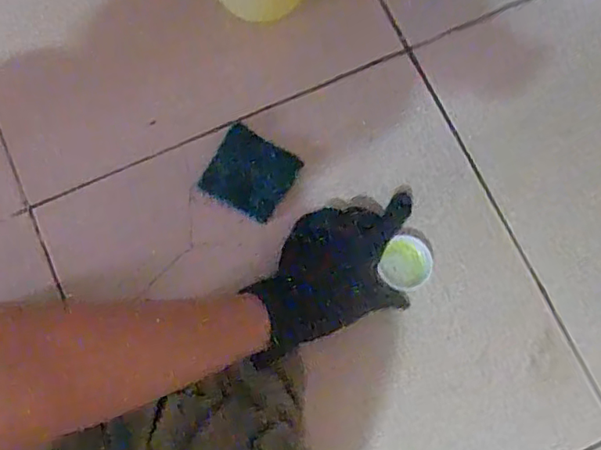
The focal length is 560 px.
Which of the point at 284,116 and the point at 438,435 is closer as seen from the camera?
the point at 438,435

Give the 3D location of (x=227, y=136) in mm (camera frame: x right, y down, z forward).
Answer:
(-71, -86, 538)

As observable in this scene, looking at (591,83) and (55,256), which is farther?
(591,83)

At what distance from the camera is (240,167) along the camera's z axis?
53.0 cm

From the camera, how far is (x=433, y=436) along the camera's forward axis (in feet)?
1.623

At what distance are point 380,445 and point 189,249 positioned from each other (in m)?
0.244

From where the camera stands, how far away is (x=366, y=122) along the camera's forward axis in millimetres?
553

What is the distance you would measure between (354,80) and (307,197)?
5.19 inches

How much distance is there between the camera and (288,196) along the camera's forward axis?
524mm

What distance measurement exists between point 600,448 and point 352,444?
213 millimetres

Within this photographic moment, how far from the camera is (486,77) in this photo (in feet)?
1.872

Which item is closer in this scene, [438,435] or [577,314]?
[438,435]

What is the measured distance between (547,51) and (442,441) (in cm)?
38.7

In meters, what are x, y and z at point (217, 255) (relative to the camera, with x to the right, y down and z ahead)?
(-0.077, 0.028, 0.515)

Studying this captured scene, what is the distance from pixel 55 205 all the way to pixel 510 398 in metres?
0.453

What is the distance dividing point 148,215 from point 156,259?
1.74 inches

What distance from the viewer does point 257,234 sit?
1.696ft

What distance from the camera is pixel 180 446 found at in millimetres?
443

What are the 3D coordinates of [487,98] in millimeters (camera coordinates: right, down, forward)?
(182, -125, 568)

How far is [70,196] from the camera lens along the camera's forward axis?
20.33 inches

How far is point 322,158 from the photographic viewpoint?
1.759 ft
